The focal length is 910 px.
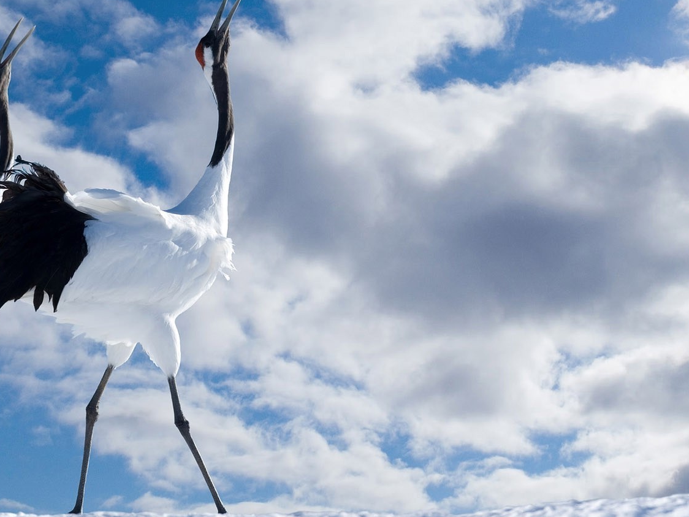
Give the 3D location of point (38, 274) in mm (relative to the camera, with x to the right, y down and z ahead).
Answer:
(-2961, 153, 8716)

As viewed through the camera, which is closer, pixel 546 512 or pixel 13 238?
pixel 546 512

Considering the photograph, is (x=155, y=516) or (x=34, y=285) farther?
(x=34, y=285)

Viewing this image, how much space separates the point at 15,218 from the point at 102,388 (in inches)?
79.9

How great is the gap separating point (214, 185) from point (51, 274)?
7.81 feet

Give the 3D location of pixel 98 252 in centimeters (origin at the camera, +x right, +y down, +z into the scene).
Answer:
(-242, -6, 886)

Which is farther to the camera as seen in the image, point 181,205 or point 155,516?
point 181,205

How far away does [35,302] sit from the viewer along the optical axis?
28.7 feet

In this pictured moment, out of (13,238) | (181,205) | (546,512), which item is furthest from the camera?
(181,205)

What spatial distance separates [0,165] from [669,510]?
11372 mm

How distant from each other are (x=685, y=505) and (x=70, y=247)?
672 centimetres

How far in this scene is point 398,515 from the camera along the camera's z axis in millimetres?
3788

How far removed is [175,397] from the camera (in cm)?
907

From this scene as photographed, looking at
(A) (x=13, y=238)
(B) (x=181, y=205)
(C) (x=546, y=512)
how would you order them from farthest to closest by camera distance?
(B) (x=181, y=205) > (A) (x=13, y=238) > (C) (x=546, y=512)

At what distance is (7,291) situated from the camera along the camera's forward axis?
28.4 feet

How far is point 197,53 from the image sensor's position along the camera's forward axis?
11349mm

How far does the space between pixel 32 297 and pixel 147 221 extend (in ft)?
4.49

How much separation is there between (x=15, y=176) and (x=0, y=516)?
6.00 metres

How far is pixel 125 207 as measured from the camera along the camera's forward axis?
30.3 ft

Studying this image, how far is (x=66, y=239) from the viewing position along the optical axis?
885cm

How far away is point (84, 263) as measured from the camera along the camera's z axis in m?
8.83

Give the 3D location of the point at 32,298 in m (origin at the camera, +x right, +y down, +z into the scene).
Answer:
(-3.14, 0.41, 9.05)

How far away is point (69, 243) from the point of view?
29.0ft
